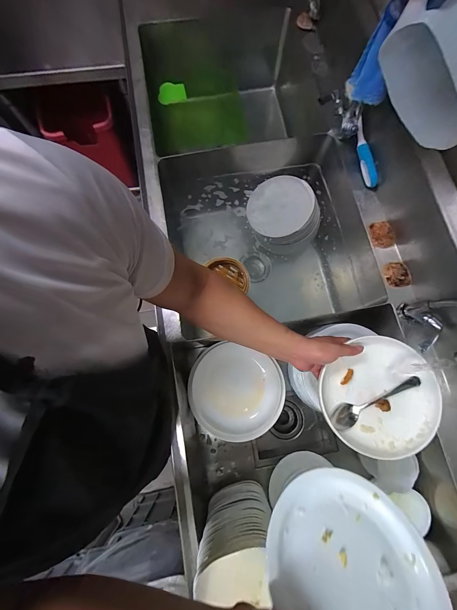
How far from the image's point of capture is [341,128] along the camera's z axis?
28.01 inches

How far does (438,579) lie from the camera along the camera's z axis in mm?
331

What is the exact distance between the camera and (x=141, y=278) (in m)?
0.282

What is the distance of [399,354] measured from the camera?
516mm

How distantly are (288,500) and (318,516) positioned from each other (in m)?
0.047

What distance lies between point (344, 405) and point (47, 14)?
1474mm

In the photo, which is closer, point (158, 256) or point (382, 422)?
point (158, 256)

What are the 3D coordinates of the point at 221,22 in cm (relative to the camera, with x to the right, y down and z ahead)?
(-2.6, -110.9, 99.6)

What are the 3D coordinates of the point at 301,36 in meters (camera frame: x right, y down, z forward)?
(0.242, -0.887, 0.839)

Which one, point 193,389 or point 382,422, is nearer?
point 382,422

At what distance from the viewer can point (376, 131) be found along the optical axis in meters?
0.702

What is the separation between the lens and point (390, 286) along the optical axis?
2.062 feet

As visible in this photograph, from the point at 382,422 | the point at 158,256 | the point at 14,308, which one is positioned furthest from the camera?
the point at 382,422

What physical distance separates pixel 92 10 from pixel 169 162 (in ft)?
1.765

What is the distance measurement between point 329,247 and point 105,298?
2.320 feet

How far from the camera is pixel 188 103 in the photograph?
36.88 inches

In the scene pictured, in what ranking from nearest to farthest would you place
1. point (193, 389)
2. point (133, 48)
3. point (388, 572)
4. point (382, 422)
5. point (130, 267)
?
point (130, 267) → point (388, 572) → point (382, 422) → point (193, 389) → point (133, 48)

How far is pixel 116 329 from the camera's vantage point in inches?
9.58

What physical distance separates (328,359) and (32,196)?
0.481 meters

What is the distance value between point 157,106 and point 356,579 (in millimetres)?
1281

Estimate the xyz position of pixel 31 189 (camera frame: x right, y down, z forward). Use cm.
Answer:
(-13.5, -7.9, 17.5)

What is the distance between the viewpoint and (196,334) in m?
0.593

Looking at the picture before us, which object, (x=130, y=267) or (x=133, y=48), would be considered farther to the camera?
(x=133, y=48)
